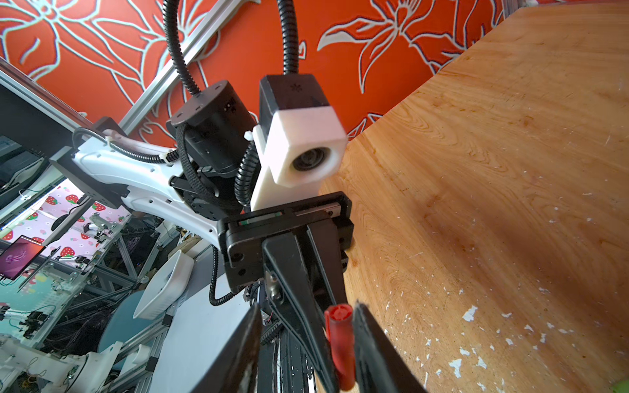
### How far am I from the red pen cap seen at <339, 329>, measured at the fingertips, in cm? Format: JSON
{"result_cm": 1.6}

